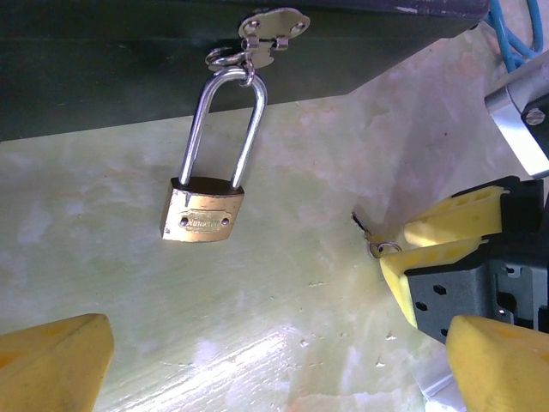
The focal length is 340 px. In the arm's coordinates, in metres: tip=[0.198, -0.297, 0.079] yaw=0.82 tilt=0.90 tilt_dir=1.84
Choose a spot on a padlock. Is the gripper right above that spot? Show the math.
Padlock: at (202, 205)
Going straight down, the gripper lands at: (198, 299)
Error right in the picture ≈ -0.009 m
Error up in the picture ≈ 0.038 m
Picture right, in the arm's axes = (cos(yaw), sin(yaw)) = (cos(0.82), sin(0.82)) = (0.682, 0.731)
Picture up, in the arm's axes = (-sin(yaw), cos(yaw)) = (-0.731, 0.682)
Move = error right × picture right + error up × picture up = -0.009 × (0.682, 0.731) + 0.038 × (-0.731, 0.682) = (-0.034, 0.019) m
Goal = tip + move = (0.198, -0.297) + (-0.034, 0.019) = (0.164, -0.278) m
Length of the move = √((-0.034)² + 0.019²) = 0.039 m
Lined up (within 0.02 m)? 0.039 ≥ 0.02, so no
